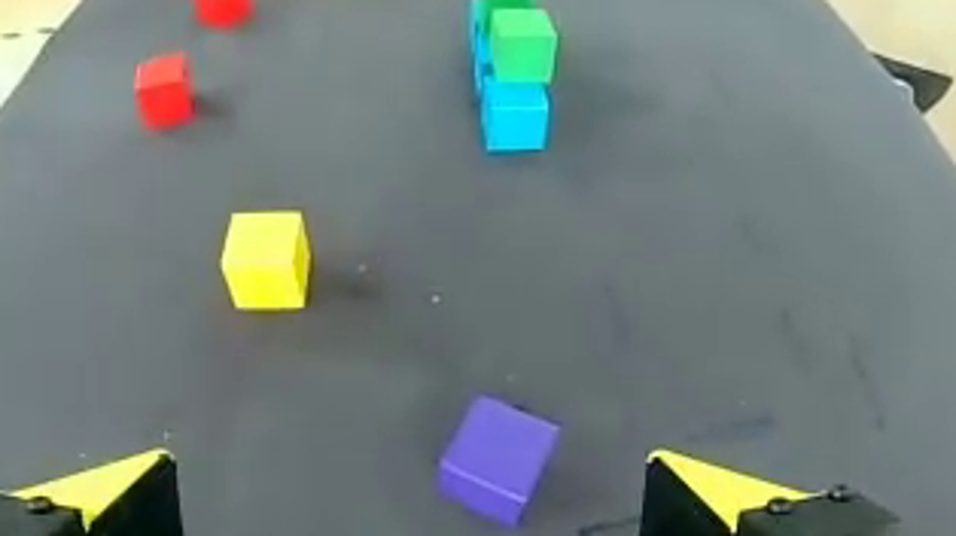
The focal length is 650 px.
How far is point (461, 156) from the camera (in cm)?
33.6
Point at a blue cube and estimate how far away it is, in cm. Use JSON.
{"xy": [513, 108], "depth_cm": 31.8}
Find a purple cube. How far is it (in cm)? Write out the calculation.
Position in the image: (497, 455)
Edges: (453, 437), (538, 479)
Apparent size = sqrt((538 - 453)^2 + (479 - 437)^2) = 95 px
Physical size ≈ 3.0 cm
Distance = focal length * physical size / apparent size = 650 * 3.0 / 95 = 20.5 cm
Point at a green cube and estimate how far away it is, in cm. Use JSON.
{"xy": [519, 31], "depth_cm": 31.1}
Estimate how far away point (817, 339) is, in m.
0.256
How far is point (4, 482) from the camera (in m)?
0.207
